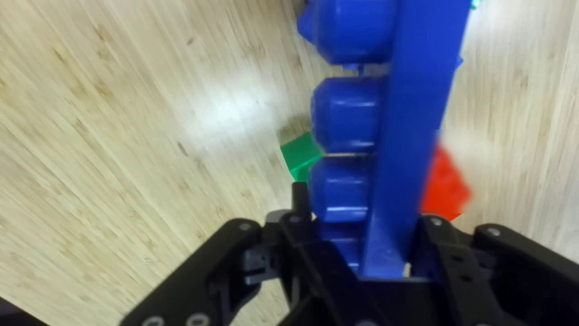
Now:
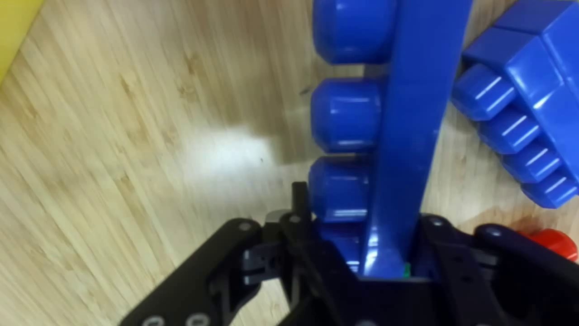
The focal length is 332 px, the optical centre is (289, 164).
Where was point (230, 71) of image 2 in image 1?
[132, 35]
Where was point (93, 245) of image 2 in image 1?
[71, 175]
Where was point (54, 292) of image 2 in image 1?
[54, 212]
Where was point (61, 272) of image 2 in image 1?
[54, 197]
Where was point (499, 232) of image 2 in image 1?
on the gripper
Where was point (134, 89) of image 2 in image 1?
[66, 57]
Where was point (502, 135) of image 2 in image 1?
hidden
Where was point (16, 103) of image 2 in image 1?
out of view
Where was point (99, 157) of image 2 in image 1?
[56, 110]
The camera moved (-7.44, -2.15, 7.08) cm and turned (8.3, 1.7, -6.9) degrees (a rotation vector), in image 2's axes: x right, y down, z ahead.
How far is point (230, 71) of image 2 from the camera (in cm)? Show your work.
Same point in image 1: (132, 35)
Lens distortion: small
Corrected for the turn = (132, 35) rotated by (-8.3, -1.7, 6.9) degrees = (141, 69)
Shift in x = 141 - 230 = -89 px
Pixels from centre = 141 - 289 = -148 px
Depth = (focal length * move right - pixels from centre * move ahead) / shift = (332 * (-7.44) - (-148) * 7.08) / (-89) = (-2470.08 - (-1047.84)) / (-89) = -1422.24 / (-89) = 16.0 cm
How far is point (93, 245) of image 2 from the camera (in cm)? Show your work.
Same point in image 1: (71, 175)
Lens distortion: small
Corrected for the turn = (71, 175) rotated by (-8.3, -1.7, 6.9) degrees = (52, 196)
Shift in y = 196 - 245 = -49 px
Pixels from centre = 196 - 164 = 32 px
Depth = (focal length * move down - pixels from centre * move ahead) / shift = (332 * (-2.15) - 32 * 7.08) / (-49) = (-713.8 - 226.56) / (-49) = -940.36 / (-49) = 19.2 cm
